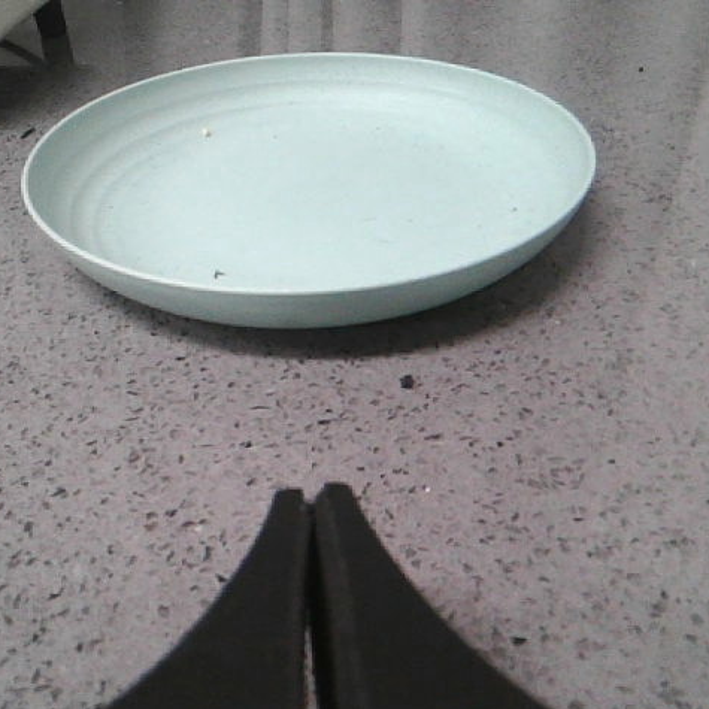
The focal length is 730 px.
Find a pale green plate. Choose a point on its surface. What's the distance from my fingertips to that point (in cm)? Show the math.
Where the fingertips would meet: at (326, 541), depth: about 11.7 cm
Pale green plate: at (308, 179), depth: about 29.6 cm
Ahead = object depth - fingertip depth = 29.6 - 11.7 = 17.9 cm
Right of the fingertips: about -0.6 cm
Down from the fingertips: about -9.8 cm
Distance = sqrt(ahead^2 + right^2 + down^2) = sqrt(17.9^2 + (-0.6)^2 + (-9.8)^2) = 20.4 cm
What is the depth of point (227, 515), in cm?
16.8
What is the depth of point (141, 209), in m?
0.28
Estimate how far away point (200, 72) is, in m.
0.34
